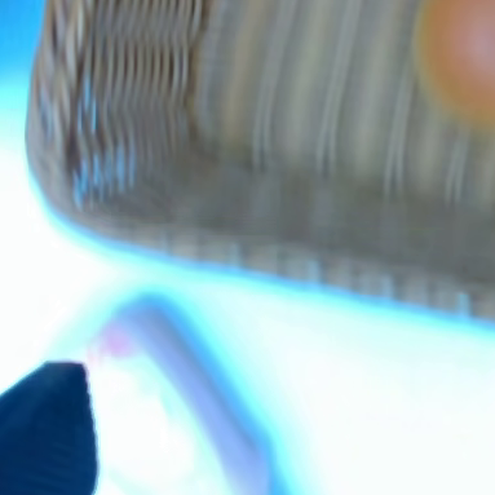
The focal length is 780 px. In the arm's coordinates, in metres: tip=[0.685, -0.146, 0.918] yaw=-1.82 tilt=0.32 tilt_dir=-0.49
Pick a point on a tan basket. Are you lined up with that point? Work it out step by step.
Tan basket: at (231, 113)
Spot straight below the gripper: (341, 270)
Gap right in the picture ≈ -0.036 m
Gap up in the picture ≈ 0.049 m
Picture right, in the arm's axes = (cos(yaw), sin(yaw)) = (cos(-1.82), sin(-1.82)) = (-0.247, -0.969)
Picture up, in the arm's axes = (-sin(yaw), cos(yaw)) = (0.969, -0.247)
Move = gap right × picture right + gap up × picture up = -0.036 × (-0.247, -0.969) + 0.049 × (0.969, -0.247) = (0.056, 0.023) m
New position = tip + move = (0.685, -0.146) + (0.056, 0.023) = (0.741, -0.123) m
Length of the move = √(0.056² + 0.023²) = 0.061 m
Lined up (within 0.02 m)? 0.061 ≥ 0.02, so no
